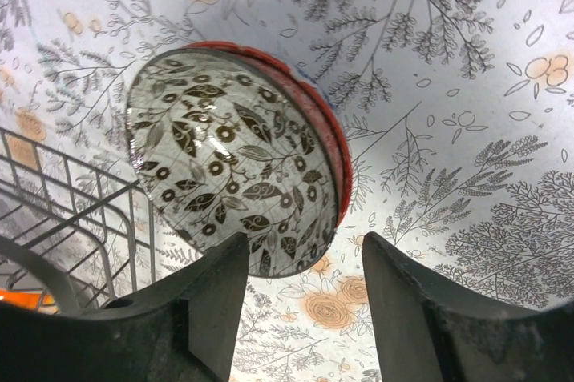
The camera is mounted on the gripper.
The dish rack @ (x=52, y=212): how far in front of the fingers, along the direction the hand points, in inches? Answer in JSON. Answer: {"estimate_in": 5.3}
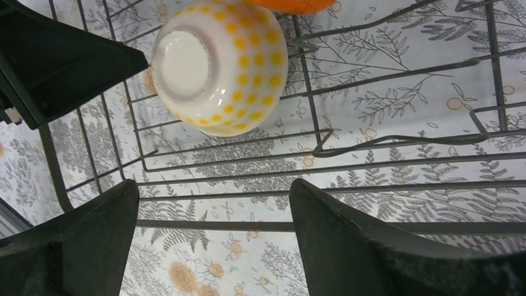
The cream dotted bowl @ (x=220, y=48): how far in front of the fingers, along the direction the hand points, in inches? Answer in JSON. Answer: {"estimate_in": 4.3}
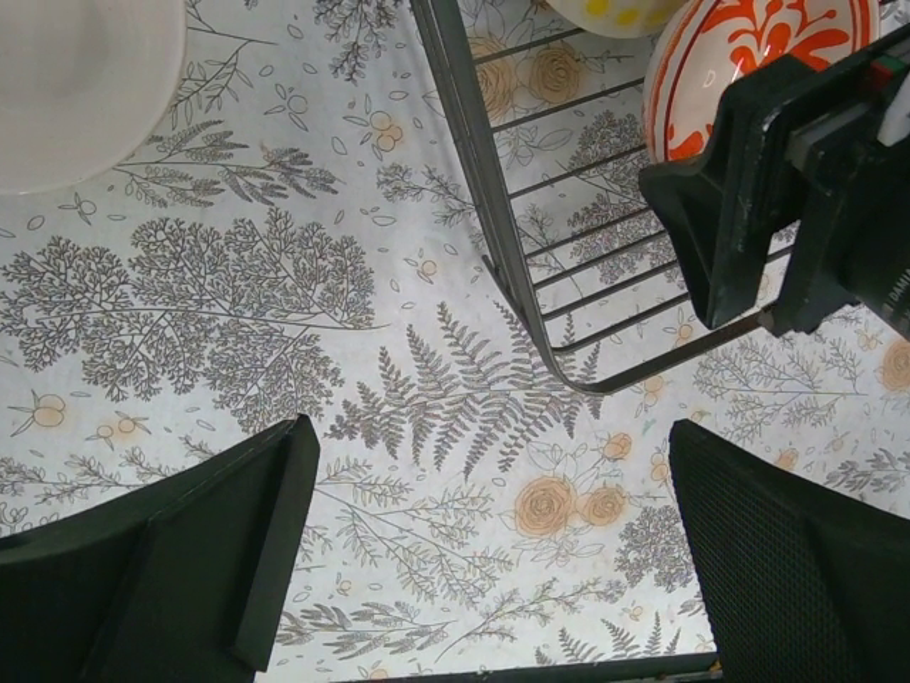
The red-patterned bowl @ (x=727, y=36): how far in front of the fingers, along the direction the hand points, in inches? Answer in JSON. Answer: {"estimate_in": 7.5}
